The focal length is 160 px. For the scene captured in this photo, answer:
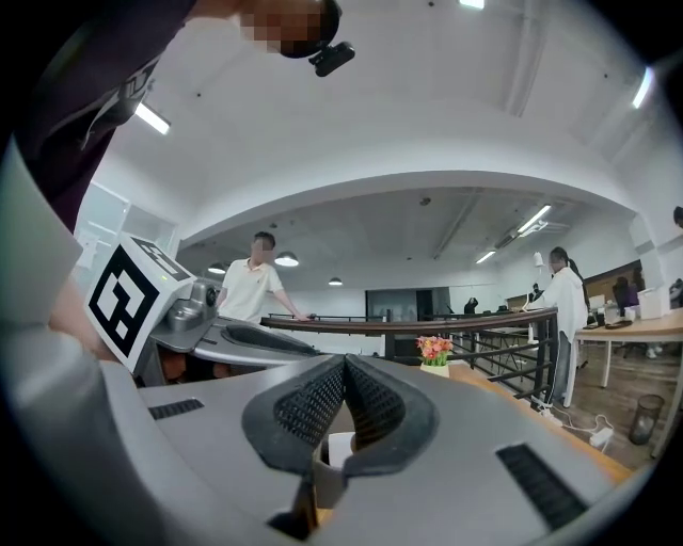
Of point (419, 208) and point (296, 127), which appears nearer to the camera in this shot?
point (296, 127)

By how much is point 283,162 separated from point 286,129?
0.762m

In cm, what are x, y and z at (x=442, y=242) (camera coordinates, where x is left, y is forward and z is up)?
(-305.1, 449.9, 88.3)

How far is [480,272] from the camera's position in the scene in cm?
483.8

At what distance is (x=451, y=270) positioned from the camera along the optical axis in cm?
508.6

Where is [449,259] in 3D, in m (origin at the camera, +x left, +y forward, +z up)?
(-3.827, 5.201, 0.413)

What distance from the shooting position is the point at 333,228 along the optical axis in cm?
426.2

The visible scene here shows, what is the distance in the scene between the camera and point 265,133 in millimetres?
1946

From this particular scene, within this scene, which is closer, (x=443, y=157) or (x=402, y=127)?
(x=443, y=157)

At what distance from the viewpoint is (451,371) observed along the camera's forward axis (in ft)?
2.255

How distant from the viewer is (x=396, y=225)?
404.9 centimetres

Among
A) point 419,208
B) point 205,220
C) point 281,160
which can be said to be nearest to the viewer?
point 281,160

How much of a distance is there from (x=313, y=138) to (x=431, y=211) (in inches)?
119.63

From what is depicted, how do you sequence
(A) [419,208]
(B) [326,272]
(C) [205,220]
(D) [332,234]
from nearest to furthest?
1. (C) [205,220]
2. (A) [419,208]
3. (D) [332,234]
4. (B) [326,272]

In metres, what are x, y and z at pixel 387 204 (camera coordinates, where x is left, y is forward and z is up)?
(-0.973, 3.338, 1.479)

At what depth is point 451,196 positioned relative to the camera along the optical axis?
9.552ft

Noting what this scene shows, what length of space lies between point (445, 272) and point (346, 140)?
527.4 centimetres

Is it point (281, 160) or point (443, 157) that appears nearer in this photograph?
point (443, 157)

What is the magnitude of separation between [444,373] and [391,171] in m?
1.478

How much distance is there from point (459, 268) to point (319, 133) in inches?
229.32

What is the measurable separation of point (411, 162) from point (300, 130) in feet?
5.433

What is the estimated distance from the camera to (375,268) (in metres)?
5.587

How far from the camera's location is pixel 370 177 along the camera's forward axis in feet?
4.186
